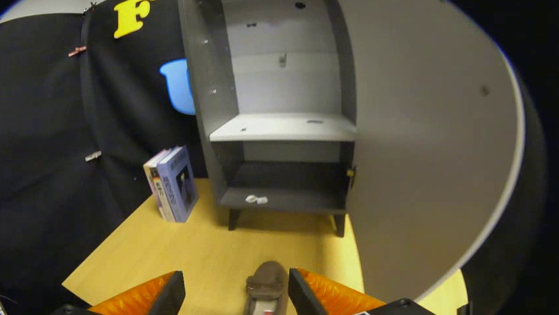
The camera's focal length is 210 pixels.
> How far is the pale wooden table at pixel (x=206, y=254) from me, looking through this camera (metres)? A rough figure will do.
0.49
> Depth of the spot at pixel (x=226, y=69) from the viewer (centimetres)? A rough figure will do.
59
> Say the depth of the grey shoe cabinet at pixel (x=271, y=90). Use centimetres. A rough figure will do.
68
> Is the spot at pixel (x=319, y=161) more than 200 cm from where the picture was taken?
no
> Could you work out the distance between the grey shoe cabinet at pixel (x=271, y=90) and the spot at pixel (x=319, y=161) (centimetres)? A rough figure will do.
32
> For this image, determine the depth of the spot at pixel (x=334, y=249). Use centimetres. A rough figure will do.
50
